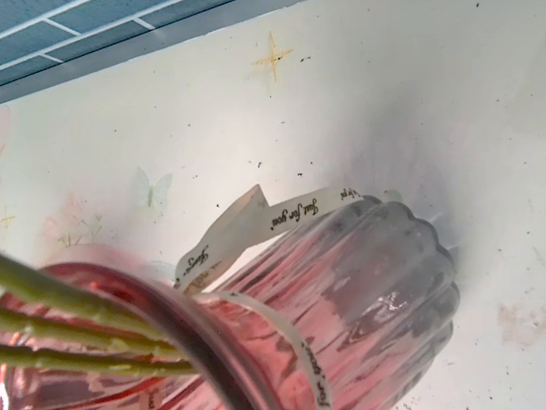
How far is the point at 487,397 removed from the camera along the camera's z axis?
10.13 inches

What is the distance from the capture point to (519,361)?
25.0 cm

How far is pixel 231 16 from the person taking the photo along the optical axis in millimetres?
359

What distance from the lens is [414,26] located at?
287mm

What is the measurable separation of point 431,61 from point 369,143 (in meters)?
0.062

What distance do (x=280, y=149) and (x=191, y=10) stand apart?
0.490ft

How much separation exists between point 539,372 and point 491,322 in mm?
34

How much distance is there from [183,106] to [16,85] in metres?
0.224

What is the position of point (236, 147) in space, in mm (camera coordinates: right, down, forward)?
(-27, -41, 345)

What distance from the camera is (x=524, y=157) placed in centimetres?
25.4

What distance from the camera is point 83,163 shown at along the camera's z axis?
1.383ft

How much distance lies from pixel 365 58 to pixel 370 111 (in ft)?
0.113

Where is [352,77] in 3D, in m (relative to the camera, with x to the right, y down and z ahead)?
(0.056, -0.082, 0.305)

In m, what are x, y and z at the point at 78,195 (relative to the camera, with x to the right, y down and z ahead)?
(-0.179, -0.008, 0.423)

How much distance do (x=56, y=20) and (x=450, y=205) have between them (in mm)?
351

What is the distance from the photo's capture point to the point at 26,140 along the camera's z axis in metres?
0.461

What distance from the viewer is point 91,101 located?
1.383 feet

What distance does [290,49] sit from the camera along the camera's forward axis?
32.9 cm
